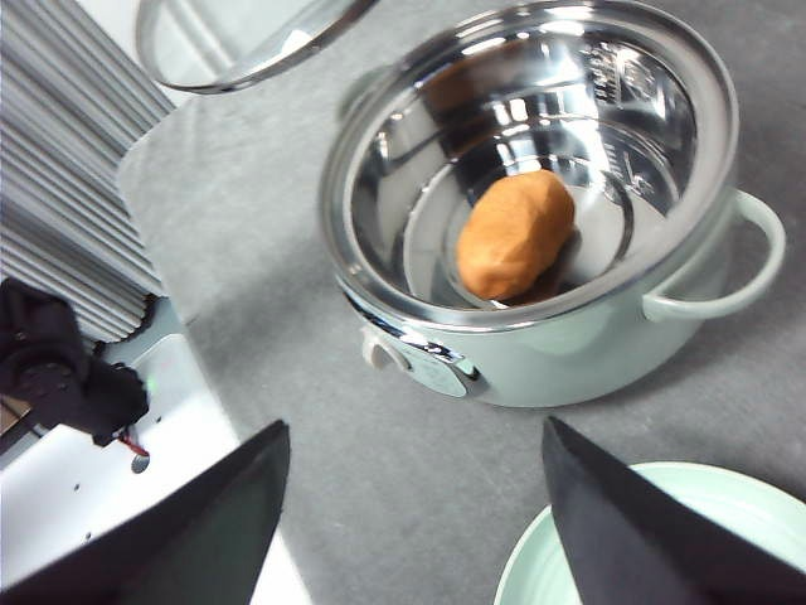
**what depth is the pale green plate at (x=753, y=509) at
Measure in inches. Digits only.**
11.9

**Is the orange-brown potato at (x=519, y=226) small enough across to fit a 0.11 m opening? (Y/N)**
Y

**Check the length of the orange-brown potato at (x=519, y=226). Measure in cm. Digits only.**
8.7

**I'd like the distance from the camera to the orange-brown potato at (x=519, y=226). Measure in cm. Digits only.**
33.8

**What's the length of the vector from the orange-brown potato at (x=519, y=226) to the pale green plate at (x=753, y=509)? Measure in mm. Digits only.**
197

